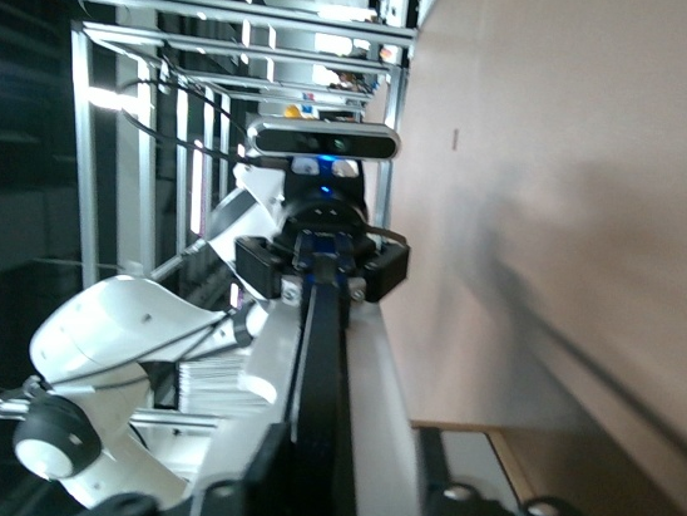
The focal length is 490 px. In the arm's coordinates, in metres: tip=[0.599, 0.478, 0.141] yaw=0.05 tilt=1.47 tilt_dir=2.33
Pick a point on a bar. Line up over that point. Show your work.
Bar: at (316, 401)
Going straight down, the gripper lands at: (365, 452)
Error right in the picture ~ 0.019 m (measured in the arm's xy plane; from this camera angle, the point appears left of the landing spot)
Error up in the picture ~ 0.008 m
Picture right, in the arm's axes = (cos(yaw), sin(yaw)) = (cos(0.05), sin(0.05)) = (0.999, 0.050)
Picture up, in the arm's axes = (-sin(yaw), cos(yaw)) = (-0.050, 0.999)
Move = error right * picture right + error up * picture up = 0.019 * (0.999, 0.050) + 0.008 * (-0.050, 0.999) = (0.019, 0.009) m
Target = tip + move = (0.599, 0.478) + (0.019, 0.009) = (0.618, 0.487) m
Length of the move = sqrt(0.019**2 + 0.009**2) = 0.021 m
Lined up before moving (within 0.02 m)? 0.021 >= 0.02, so no
